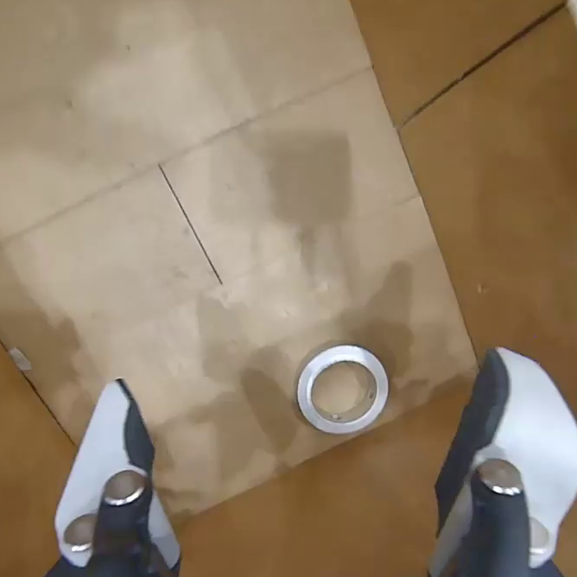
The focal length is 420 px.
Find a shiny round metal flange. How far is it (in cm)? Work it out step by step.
Position in the image: (353, 420)
Edges: (297, 389), (389, 389)
Span in the image = 389 − 297 = 92 px
True span ≈ 5.1 cm
Depth = focal length × true span ÷ span in the image = 420 × 5.1 ÷ 92 = 23.3 cm
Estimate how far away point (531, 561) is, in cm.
7.9
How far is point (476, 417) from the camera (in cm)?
9.3
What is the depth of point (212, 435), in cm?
23.6
